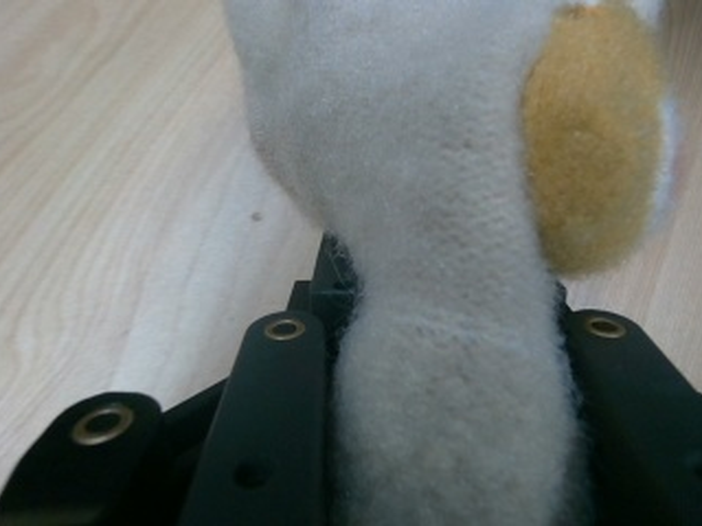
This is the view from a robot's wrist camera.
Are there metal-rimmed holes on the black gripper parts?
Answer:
Yes, brass-coloured rings are visible.
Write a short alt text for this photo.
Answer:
A fuzzy, pale plush item sits between black gripper fingers above a light wood-grain surface.
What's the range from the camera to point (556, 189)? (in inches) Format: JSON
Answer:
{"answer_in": 2.6}
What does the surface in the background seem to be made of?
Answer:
It looks like light-coloured wood or a wood-effect laminate.
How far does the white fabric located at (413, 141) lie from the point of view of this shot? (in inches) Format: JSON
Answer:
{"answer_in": 2.8}
